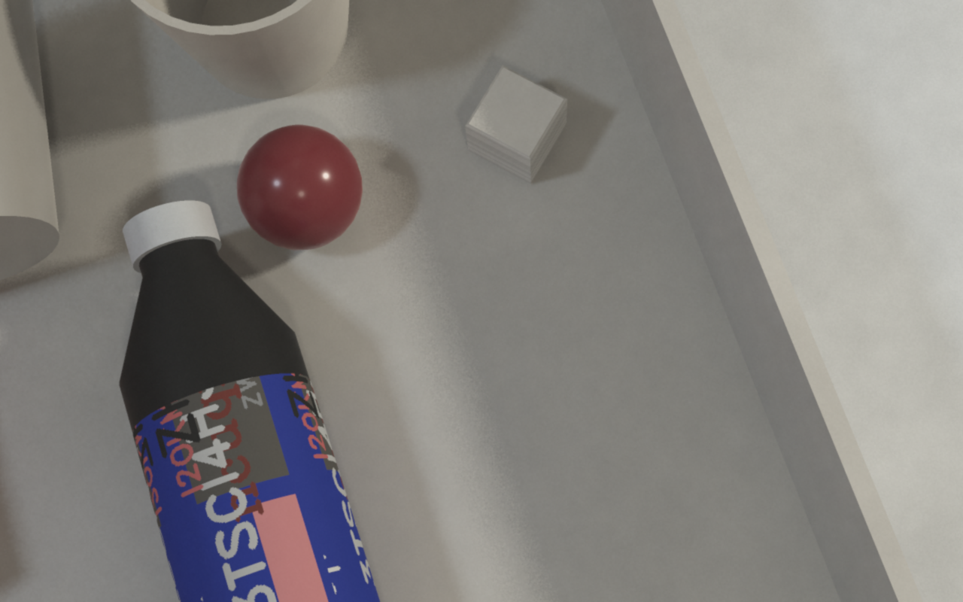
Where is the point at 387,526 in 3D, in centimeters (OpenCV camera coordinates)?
(-3.2, 7.6, 48.6)

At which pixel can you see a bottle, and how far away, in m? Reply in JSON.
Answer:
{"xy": [230, 429], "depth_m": 0.437}

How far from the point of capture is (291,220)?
0.478 meters

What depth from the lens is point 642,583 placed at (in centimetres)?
47.8

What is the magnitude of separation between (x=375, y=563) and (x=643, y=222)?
150 mm

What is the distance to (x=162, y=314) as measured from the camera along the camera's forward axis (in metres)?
0.454

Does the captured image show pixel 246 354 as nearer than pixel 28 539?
Yes

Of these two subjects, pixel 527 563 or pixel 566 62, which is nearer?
pixel 527 563

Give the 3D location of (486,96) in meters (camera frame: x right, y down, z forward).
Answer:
(0.002, -0.070, 0.497)

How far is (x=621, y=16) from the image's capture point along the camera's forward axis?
508 mm

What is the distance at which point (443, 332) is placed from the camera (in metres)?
0.503

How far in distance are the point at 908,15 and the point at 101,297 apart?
1.012ft

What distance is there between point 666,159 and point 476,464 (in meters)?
0.127

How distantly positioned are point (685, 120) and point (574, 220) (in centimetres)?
6.4

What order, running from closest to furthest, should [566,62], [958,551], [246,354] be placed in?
[246,354] < [958,551] < [566,62]

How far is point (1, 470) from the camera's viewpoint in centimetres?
49.6

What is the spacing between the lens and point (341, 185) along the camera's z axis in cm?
48.1

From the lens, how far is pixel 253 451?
1.431 ft
